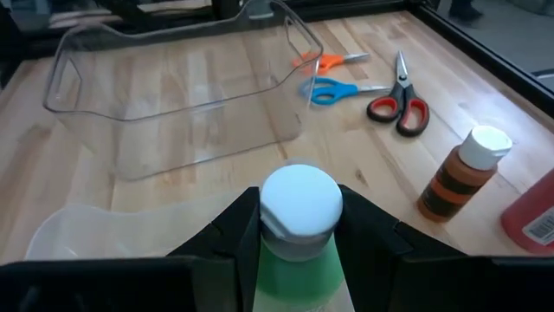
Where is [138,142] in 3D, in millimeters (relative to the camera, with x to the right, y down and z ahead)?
(-130, -12, 265)

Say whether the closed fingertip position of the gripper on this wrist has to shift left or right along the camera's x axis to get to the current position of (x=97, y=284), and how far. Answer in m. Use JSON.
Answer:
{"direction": "left", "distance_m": 0.032}

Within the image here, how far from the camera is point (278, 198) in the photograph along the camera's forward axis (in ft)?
0.304

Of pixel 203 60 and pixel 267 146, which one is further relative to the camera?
pixel 203 60

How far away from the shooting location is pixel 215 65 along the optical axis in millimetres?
452

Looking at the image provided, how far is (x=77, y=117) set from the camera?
22.6 centimetres

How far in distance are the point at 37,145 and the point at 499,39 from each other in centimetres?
293.0

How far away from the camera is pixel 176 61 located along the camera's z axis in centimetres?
46.5

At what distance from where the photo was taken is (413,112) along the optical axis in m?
0.368

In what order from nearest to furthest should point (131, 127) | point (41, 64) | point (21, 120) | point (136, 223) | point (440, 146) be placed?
point (131, 127) < point (136, 223) < point (440, 146) < point (21, 120) < point (41, 64)

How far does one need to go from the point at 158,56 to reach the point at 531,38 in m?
2.915

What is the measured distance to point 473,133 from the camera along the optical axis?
20.6cm

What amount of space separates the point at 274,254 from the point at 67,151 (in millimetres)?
348

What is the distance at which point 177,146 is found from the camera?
285mm

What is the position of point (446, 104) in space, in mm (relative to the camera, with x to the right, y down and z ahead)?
(231, -69, 380)

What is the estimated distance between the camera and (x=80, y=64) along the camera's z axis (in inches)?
12.42

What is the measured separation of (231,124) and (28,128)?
0.286m

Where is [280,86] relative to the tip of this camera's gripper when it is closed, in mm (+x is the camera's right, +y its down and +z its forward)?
(-7, -84, 160)

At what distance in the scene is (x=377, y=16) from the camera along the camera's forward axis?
56.4cm

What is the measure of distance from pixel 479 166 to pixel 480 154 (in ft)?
0.037

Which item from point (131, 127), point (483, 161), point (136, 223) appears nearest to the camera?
point (483, 161)

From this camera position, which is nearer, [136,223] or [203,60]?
[136,223]

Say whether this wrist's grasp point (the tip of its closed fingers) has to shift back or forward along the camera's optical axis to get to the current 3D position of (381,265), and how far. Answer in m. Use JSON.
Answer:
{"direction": "back", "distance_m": 0.041}

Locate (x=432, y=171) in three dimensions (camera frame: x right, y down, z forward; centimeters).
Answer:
(17.1, 1.7, 30.6)

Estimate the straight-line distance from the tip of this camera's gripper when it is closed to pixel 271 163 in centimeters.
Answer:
21.0

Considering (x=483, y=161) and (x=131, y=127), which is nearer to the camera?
(x=483, y=161)

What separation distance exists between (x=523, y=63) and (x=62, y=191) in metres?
2.695
